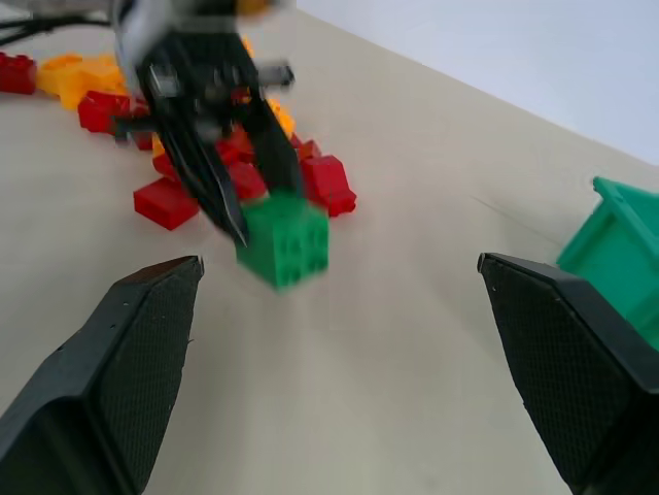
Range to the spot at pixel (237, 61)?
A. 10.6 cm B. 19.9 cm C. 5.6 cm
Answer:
B
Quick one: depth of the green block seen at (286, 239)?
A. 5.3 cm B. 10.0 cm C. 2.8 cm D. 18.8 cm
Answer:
D
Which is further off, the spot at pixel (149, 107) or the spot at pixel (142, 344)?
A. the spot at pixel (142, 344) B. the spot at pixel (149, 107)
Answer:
B
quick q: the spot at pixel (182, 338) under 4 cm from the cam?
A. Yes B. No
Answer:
B
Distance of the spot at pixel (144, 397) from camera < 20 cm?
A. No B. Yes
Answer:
B
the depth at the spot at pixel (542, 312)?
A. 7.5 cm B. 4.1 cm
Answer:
A
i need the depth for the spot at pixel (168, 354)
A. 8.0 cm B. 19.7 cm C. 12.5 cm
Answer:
A
